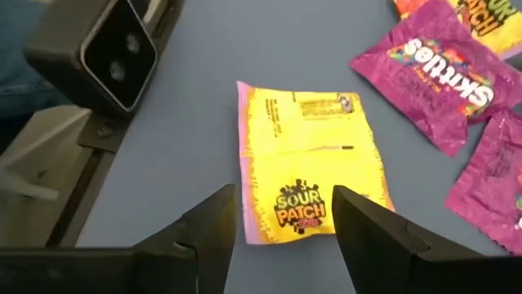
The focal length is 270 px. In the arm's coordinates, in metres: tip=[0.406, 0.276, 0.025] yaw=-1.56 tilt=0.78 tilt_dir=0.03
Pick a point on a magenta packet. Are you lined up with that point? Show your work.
Magenta packet: pixel (431, 60)
Where the gripper would land if lowered straight down: (286, 200)
Offset right in the picture ≈ 0.091 m
Offset up in the picture ≈ 0.085 m
Picture right, in the arm's axes = (cos(yaw), sin(yaw)) = (cos(-1.56), sin(-1.56)) = (0.011, -1.000)
Picture up, in the arm's axes = (-sin(yaw), cos(yaw)) = (1.000, 0.011)
Move = offset right × picture right + offset up × picture up = 0.091 × (0.011, -1.000) + 0.085 × (1.000, 0.011) = (0.086, -0.090) m
Goal = tip + move = (0.406, 0.276) + (0.086, -0.090) = (0.492, 0.186) m
Distance to move = √(0.086² + (-0.090)²) = 0.124 m
Lined up (within 0.02 m)? 0.124 ≥ 0.02, so no
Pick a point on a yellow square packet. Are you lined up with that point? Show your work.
Yellow square packet: pixel (306, 167)
Where the gripper would land if lowered straight down: (286, 200)
Offset right in the picture ≈ 0.010 m
Offset up in the picture ≈ 0.017 m
Picture right, in the arm's axes = (cos(yaw), sin(yaw)) = (cos(-1.56), sin(-1.56)) = (0.011, -1.000)
Picture up, in the arm's axes = (-sin(yaw), cos(yaw)) = (1.000, 0.011)
Move = offset right × picture right + offset up × picture up = 0.010 × (0.011, -1.000) + 0.017 × (1.000, 0.011) = (0.017, -0.010) m
Goal = tip + move = (0.406, 0.276) + (0.017, -0.010) = (0.423, 0.266) m
Distance to move = √(0.017² + (-0.010)²) = 0.01972 m
Lined up (within 0.02 m)? 0.01972 < 0.02, so yes
